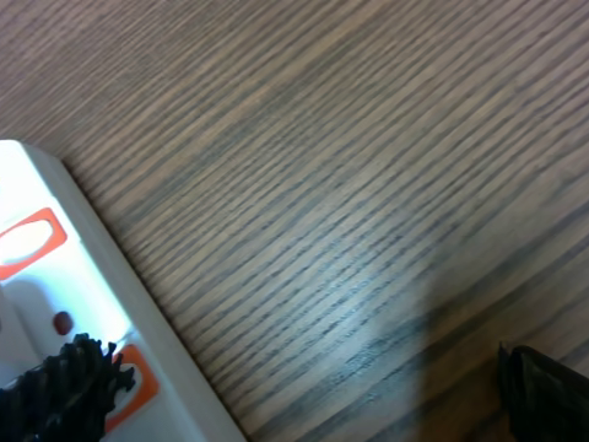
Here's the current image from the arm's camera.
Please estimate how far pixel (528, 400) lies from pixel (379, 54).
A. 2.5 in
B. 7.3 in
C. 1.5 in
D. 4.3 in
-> D. 4.3 in
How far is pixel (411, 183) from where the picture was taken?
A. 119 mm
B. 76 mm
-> A. 119 mm
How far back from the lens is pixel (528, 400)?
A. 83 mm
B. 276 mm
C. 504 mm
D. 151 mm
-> A. 83 mm
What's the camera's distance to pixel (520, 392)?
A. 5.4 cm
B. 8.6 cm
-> B. 8.6 cm
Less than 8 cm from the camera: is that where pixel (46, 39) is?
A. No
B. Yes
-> A. No
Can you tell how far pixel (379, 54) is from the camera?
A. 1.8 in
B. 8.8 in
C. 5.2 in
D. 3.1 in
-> C. 5.2 in
